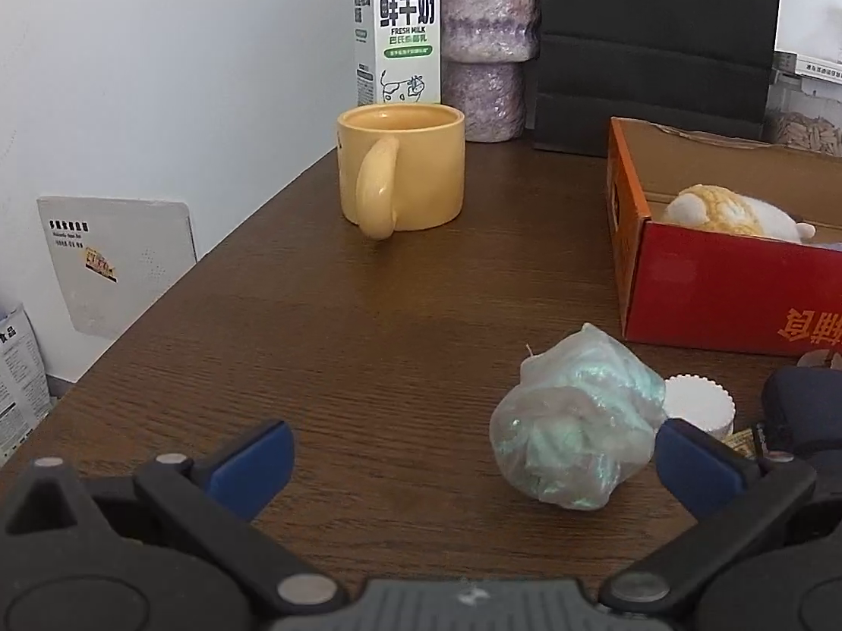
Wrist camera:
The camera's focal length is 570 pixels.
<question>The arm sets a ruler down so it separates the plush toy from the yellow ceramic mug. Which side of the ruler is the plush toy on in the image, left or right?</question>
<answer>Right</answer>
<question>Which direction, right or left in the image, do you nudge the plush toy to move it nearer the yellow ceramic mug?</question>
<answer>Left</answer>
